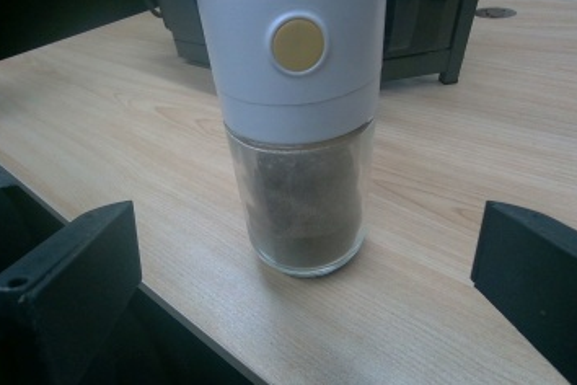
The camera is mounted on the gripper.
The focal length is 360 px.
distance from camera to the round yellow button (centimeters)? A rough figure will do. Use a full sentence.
The camera sees the round yellow button at a depth of 9 cm.

